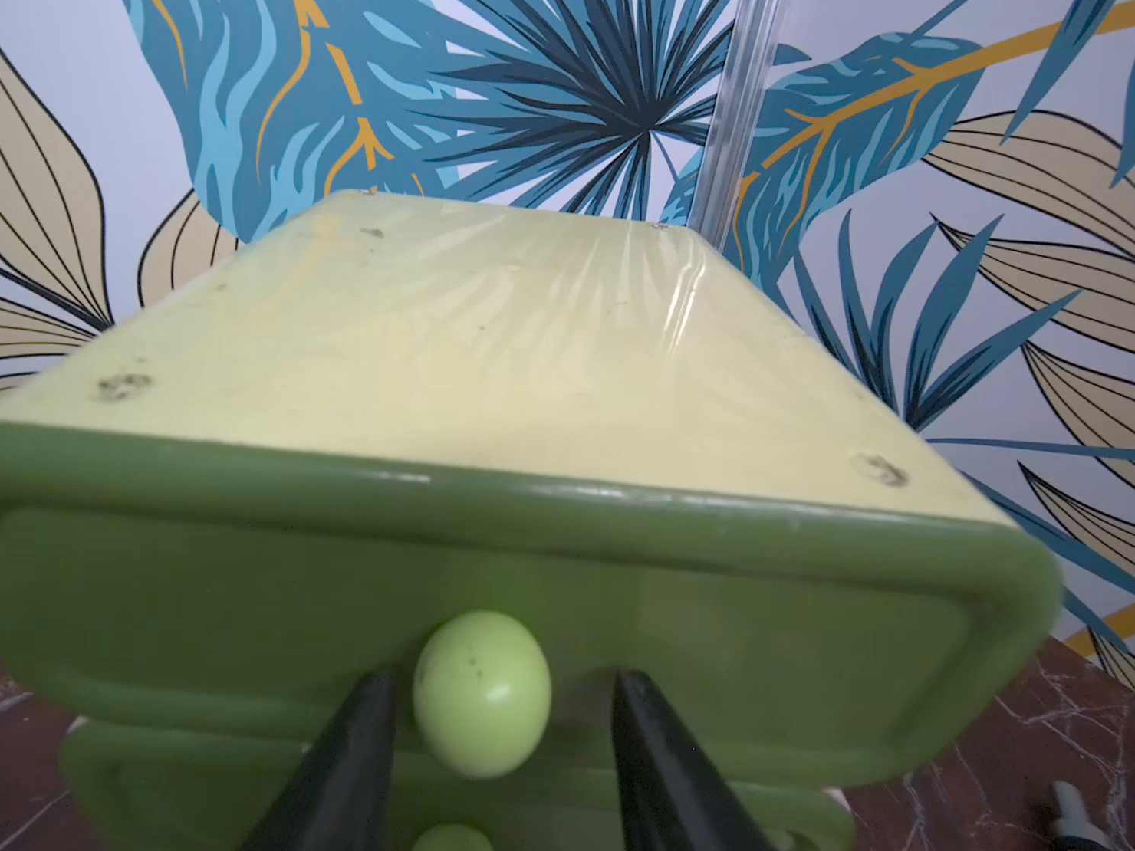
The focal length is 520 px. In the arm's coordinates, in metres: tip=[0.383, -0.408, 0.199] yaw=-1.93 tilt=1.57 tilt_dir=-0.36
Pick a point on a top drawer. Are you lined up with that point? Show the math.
Top drawer: pixel (483, 573)
Spot straight below the gripper: (500, 692)
Offset right in the image ≈ -0.005 m
Offset up in the image ≈ 0.002 m
Image right, in the arm's axes = (cos(yaw), sin(yaw)) = (cos(-1.93), sin(-1.93)) = (-0.352, -0.936)
Image up, in the arm's axes = (-sin(yaw), cos(yaw)) = (0.936, -0.352)
Move = offset right × image right + offset up × image up = -0.005 × (-0.352, -0.936) + 0.002 × (0.936, -0.352) = (0.004, 0.004) m
Goal = tip + move = (0.383, -0.408) + (0.004, 0.004) = (0.387, -0.404) m
Length of the move = √(0.004² + 0.004²) = 0.006 m
Lined up (within 0.02 m)? 0.006 < 0.02, so yes
